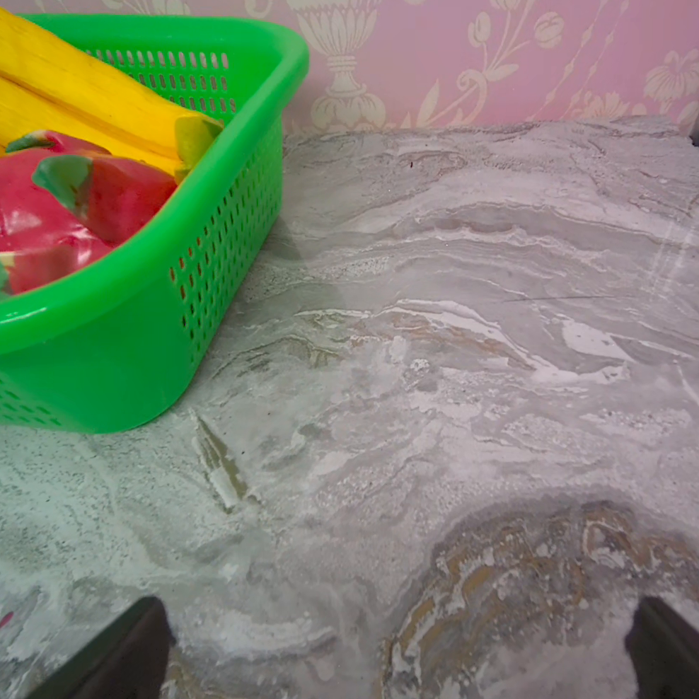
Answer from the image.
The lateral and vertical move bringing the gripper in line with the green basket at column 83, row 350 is 0.11 m to the left and 0.01 m up.
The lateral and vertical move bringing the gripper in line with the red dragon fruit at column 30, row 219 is 0.14 m to the left and 0.05 m up.
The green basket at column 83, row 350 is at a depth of 0.17 m.
